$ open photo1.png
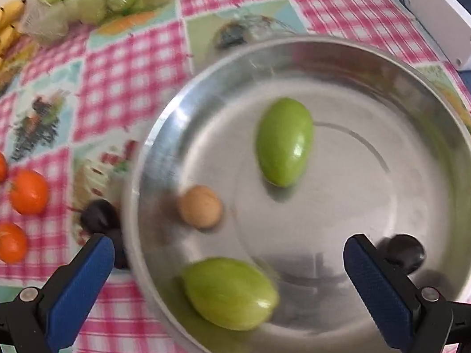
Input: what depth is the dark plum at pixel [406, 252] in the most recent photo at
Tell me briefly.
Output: About 126 mm from the camera.
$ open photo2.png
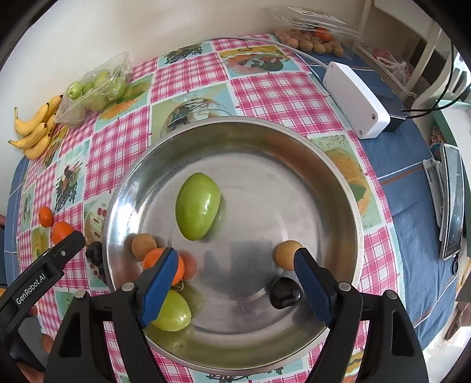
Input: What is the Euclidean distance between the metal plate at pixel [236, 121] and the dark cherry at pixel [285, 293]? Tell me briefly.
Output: About 158 mm apart.
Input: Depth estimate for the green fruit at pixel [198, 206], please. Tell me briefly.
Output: Roughly 140 mm from the viewpoint.
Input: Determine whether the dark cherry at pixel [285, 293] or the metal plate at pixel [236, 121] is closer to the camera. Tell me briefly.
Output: the dark cherry
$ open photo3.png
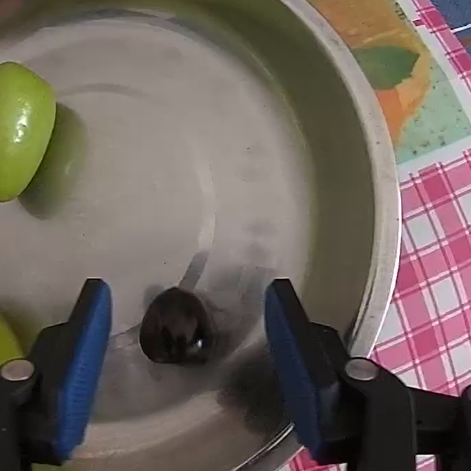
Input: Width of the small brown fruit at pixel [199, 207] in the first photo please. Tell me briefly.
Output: About 26 mm.
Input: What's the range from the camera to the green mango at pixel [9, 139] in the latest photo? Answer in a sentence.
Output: It's about 149 mm away.
